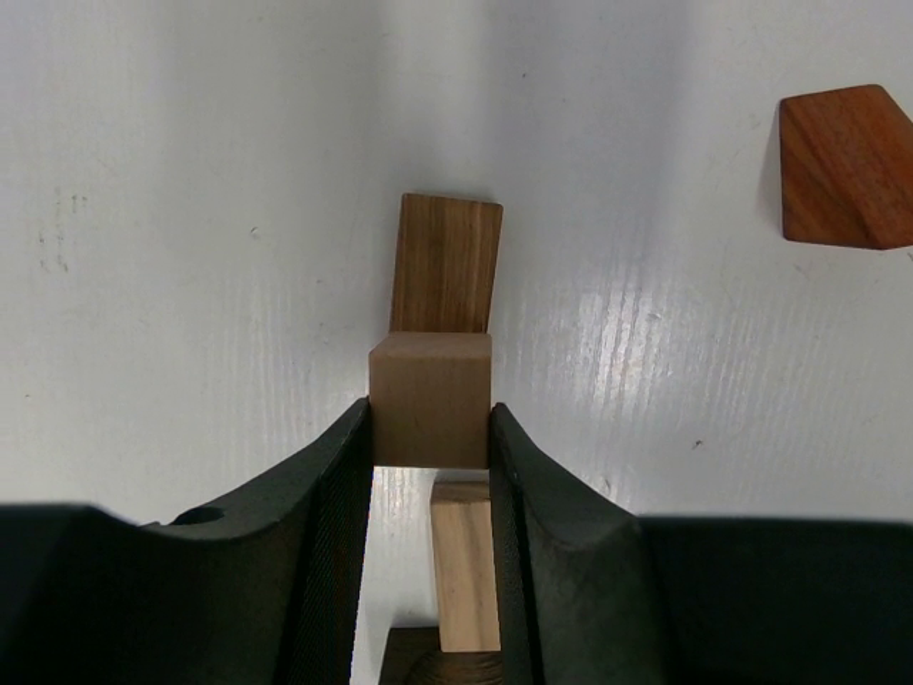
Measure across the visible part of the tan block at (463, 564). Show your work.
Real span ≈ 6.1 cm
Endpoints: (458, 483), (470, 651)
Apparent span = √((470 − 458)² + (651 − 483)²) = 168 px
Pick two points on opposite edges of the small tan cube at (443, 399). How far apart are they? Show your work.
Real span ≈ 3.0 cm
Endpoints: (370, 398), (490, 401)
Apparent span = √((490 − 370)² + (401 − 398)²) = 120 px
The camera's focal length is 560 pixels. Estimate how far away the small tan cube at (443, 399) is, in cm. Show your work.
Distance from the camera = focal length × real span ÷ apparent span = 560 × 3.0 ÷ 120 = 14.0 cm
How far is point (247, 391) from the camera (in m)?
0.191
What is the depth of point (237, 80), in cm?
16.8
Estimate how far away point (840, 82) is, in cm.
16.2
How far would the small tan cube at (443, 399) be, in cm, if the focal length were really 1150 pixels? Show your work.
Distance from the camera = focal length × real span ÷ apparent span = 1150 × 3.0 ÷ 120 = 28.8 cm
